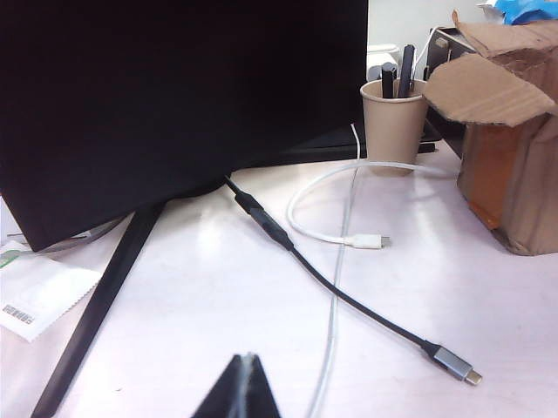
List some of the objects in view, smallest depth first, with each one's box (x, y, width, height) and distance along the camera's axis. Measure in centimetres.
- black usb-c cable: [225, 177, 257, 209]; 23.6 cm
- brown cardboard box: [424, 13, 134, 242]; 26.4 cm
- black monitor: [0, 0, 368, 251]; 30.0 cm
- white plastic packet: [0, 241, 101, 101]; 33.3 cm
- black pen: [381, 62, 16, 37]; 39.6 cm
- brown paper cup: [360, 80, 68, 96]; 41.3 cm
- black pen: [398, 44, 17, 54]; 42.3 cm

